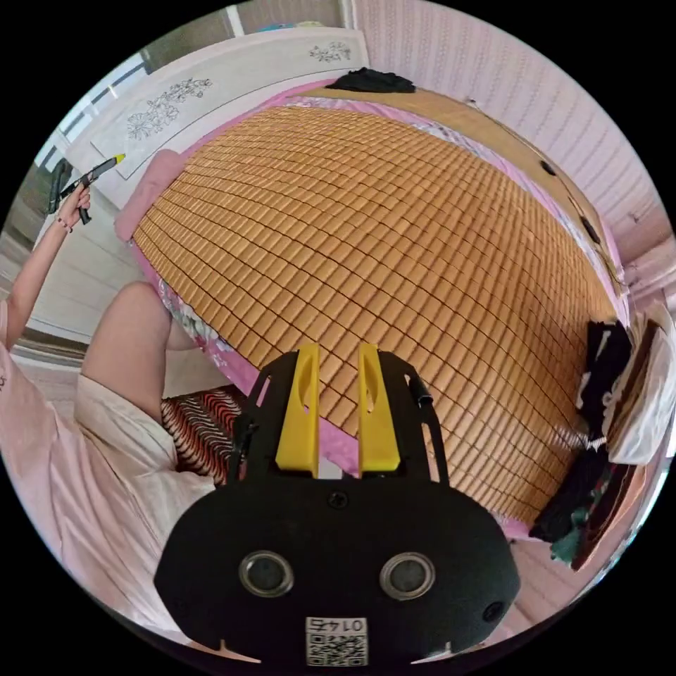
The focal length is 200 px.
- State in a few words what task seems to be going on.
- Possibly tidying clothes on a bed
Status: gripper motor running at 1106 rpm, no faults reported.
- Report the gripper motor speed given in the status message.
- The gripper motor is running at 1106 rpm.
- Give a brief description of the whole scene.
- A fisheye view shows a bed covered with a tan tiled mat, with a pile of clothes at the right and a dark item near the far edge. A black gripper with yellow fingers is in the foreground. A person in a pink top and light shorts sits at the left, holding a similar black device with a yellow tip.
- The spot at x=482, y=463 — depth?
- approximately 28.0 centimetres
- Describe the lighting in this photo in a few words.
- Bright, fairly even indoor light
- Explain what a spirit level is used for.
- A spirit level is used to check whether a surface is perfectly horizontal or vertical.
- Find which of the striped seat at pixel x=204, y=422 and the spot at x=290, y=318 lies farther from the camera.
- the striped seat at pixel x=204, y=422
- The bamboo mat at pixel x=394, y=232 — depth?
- approximately 35.4 centimetres
